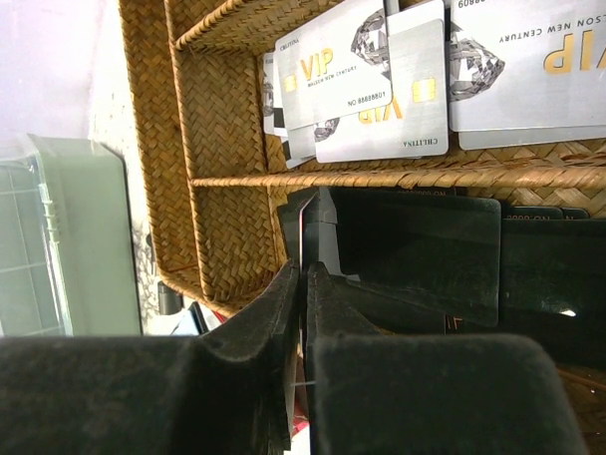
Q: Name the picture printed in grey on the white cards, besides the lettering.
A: A cut diamond
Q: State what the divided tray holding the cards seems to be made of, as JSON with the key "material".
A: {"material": "woven wicker or rattan"}
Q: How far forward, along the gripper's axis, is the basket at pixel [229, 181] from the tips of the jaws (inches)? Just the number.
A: 2.7
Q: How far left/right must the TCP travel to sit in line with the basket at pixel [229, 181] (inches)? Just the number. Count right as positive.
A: -1.7
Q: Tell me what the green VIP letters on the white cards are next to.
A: The VIP letters on the white cards are gold, not green, and a gold chip is next to them.
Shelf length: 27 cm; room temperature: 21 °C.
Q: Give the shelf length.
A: 27 cm
